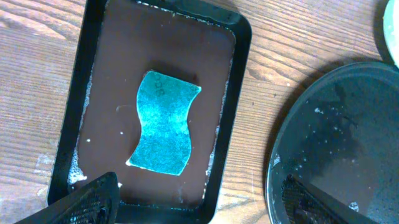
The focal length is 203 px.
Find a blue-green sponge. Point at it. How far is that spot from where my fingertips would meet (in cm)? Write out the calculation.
Where the fingertips would meet: at (199, 183), depth: about 9.5 cm
Blue-green sponge: at (165, 121), depth: about 25.8 cm
Forward = object depth - fingertip depth = 25.8 - 9.5 = 16.3 cm
Right of the fingertips: about -4.5 cm
Down from the fingertips: about -2.2 cm
Straight-line distance = sqrt(forward^2 + right^2 + down^2) = sqrt(16.3^2 + (-4.5)^2 + (-2.2)^2) = 17.1 cm
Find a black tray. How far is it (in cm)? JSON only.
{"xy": [205, 124], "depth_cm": 28.0}
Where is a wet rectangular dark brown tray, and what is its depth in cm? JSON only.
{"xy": [96, 75], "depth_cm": 24.7}
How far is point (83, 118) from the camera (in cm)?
24.7
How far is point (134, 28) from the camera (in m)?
0.25
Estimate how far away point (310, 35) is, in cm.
31.4
